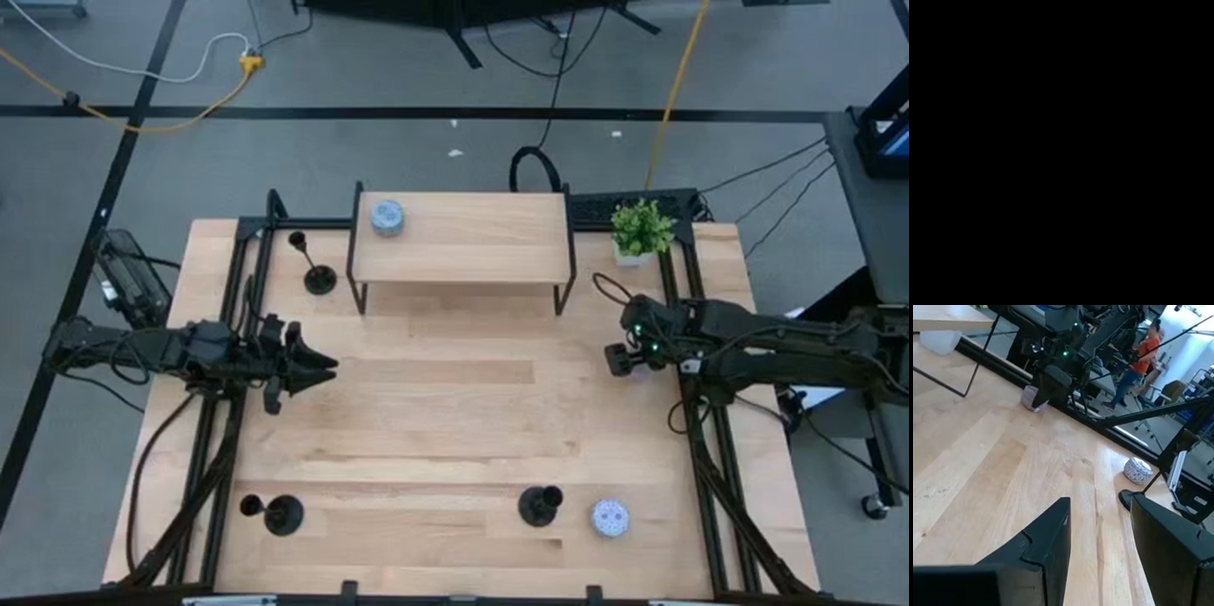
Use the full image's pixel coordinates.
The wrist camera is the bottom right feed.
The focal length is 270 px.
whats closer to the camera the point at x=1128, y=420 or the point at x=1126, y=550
the point at x=1126, y=550

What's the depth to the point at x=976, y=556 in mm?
257 millimetres

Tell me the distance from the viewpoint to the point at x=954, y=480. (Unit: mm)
325 millimetres

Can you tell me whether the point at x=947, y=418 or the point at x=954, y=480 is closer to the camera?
the point at x=954, y=480

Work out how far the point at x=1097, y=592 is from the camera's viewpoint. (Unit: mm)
294 millimetres

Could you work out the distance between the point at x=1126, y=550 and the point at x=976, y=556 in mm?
221 millimetres

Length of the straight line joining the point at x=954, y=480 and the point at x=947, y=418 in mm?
145 millimetres

